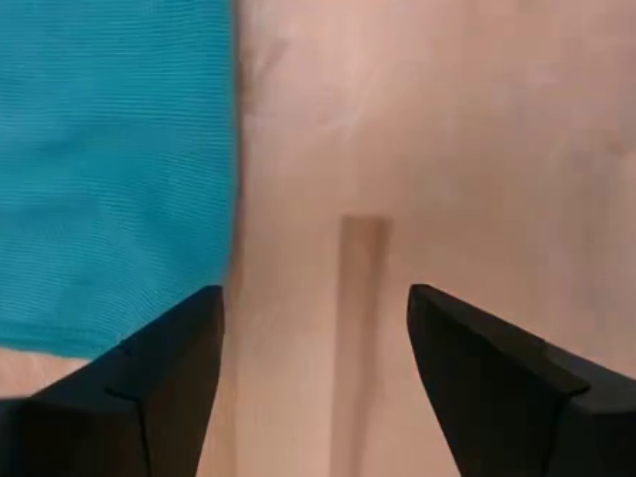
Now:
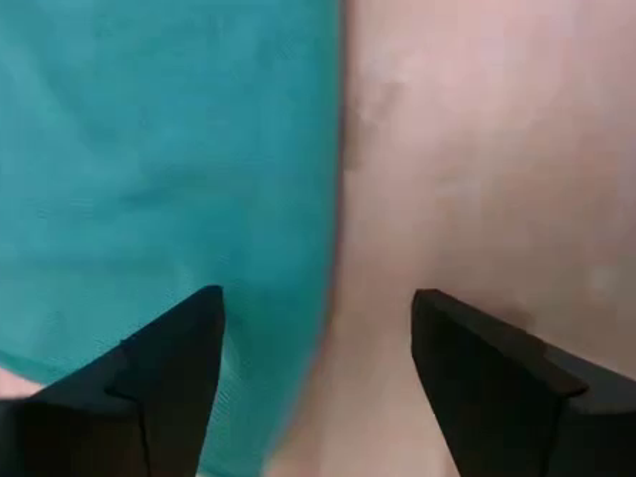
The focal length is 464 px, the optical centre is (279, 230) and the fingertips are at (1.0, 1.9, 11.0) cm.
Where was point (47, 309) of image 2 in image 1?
out of view
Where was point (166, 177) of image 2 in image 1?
[74, 128]
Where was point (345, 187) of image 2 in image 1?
[244, 129]
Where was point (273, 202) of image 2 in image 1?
[182, 143]
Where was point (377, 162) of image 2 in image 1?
[268, 106]
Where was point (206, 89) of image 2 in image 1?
[112, 42]
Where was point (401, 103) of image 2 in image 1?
[282, 58]
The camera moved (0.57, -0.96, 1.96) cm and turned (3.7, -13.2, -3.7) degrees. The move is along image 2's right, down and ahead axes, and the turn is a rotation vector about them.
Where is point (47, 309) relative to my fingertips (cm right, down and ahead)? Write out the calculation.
Same point in image 1: out of view, so can't triangulate
Estimated depth: about 15.0 cm
Right of the camera = (x - centre x) * depth / focal length = (47 - 279) * 15.0 / 464 = -7.5 cm
Down from the camera = (y - centre y) * depth / focal length = (309 - 230) * 15.0 / 464 = 2.6 cm
Offset = (right, down, depth) - fingertips = (-7.5, 2.6, 15.0) - (1.0, 1.9, 11.0) = (-8.5, 0.7, 4.0) cm
Would closing now pinch that exact spot? no
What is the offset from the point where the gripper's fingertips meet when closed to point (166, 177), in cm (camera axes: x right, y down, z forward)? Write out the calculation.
Same point in image 1: (74, 128)
Lens distortion: small
Without the rotation = (74, 128) rotated by (-3.7, 13.2, 3.7) degrees = (199, 156)
Disparity in x = 199 - 166 = 33 px
Pixels from centre = 199 - 279 = -80 px
Depth = (focal length * move right - pixels from centre * move ahead) / disparity = (464 * 0.57 - (-80) * 1.96) / 33 = (264.48 - (-156.8)) / 33 = 421.28 / 33 = 12.8 cm
Right of the camera = (x - centre x) * depth / focal length = (166 - 279) * 12.8 / 464 = -3.1 cm
Down from the camera = (y - centre y) * depth / focal length = (177 - 230) * 12.8 / 464 = -1.5 cm
Offset = (right, down, depth) - fingertips = (-3.1, -1.5, 12.8) - (1.0, 1.9, 11.0) = (-4.1, -3.4, 1.8) cm
Would closing now pinch that exact spot? no
